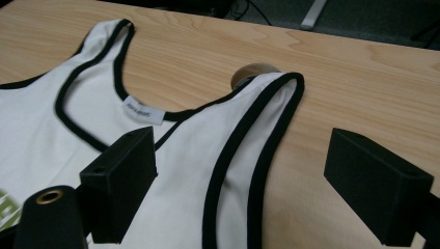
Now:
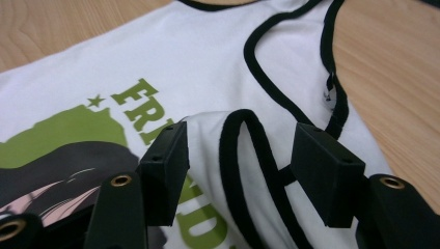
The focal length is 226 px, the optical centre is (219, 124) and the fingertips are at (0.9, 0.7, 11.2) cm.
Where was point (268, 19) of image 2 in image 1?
[70, 74]
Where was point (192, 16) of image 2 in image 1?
[10, 96]
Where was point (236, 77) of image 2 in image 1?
[49, 132]
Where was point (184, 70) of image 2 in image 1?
[8, 144]
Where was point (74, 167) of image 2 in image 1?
out of view
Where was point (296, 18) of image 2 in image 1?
[97, 63]
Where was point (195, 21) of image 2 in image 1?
[13, 99]
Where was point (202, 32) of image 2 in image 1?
[21, 106]
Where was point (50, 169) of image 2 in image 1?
out of view
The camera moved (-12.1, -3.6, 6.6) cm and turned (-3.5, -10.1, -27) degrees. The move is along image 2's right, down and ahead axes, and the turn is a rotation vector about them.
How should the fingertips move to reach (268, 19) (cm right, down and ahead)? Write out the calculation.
Match in image 1: (70, 74)
Lens distortion: small
Without the rotation = (70, 74) rotated by (3.5, 10.1, 27) degrees = (156, 14)
Disparity in x = 156 - 268 = -112 px
Pixels from centre = 156 - 219 = -63 px
Depth = (focal length * move right - pixels from centre * move ahead) / disparity = (226 * (-12.1) - (-63) * 6.6) / (-112) = (-2734.6 - (-415.8)) / (-112) = -2318.8 / (-112) = 20.7 cm
Right of the camera = (x - centre x) * depth / focal length = (268 - 219) * 20.7 / 226 = 4.5 cm
Down from the camera = (y - centre y) * depth / focal length = (19 - 124) * 20.7 / 226 = -9.6 cm
From the fingertips = (right, down, depth) - fingertips = (4.5, -9.6, 20.7) - (0.9, 0.7, 11.2) = (3.6, -10.3, 9.5) cm
Would the fingertips close on that exact spot? no
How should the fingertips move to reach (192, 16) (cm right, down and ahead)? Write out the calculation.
Match in image 1: (10, 96)
Lens distortion: small
Without the rotation = (10, 96) rotated by (3.5, 10.1, 27) degrees = (103, 12)
Disparity in x = 103 - 192 = -89 px
Pixels from centre = 103 - 219 = -116 px
Depth = (focal length * move right - pixels from centre * move ahead) / disparity = (226 * (-12.1) - (-116) * 6.6) / (-89) = (-2734.6 - (-765.6)) / (-89) = -1969 / (-89) = 22.1 cm
Right of the camera = (x - centre x) * depth / focal length = (192 - 219) * 22.1 / 226 = -2.6 cm
Down from the camera = (y - centre y) * depth / focal length = (16 - 124) * 22.1 / 226 = -10.6 cm
From the fingertips = (right, down, depth) - fingertips = (-2.6, -10.6, 22.1) - (0.9, 0.7, 11.2) = (-3.5, -11.3, 10.9) cm
Would the fingertips close on that exact spot? no
